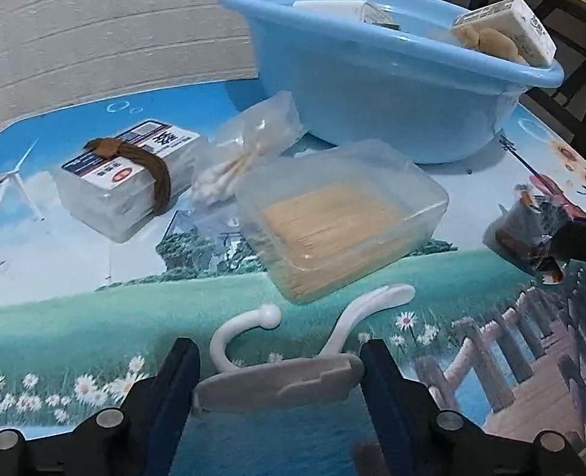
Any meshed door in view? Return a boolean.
False
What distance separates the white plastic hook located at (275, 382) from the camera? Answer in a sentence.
Its depth is about 10.7 centimetres.
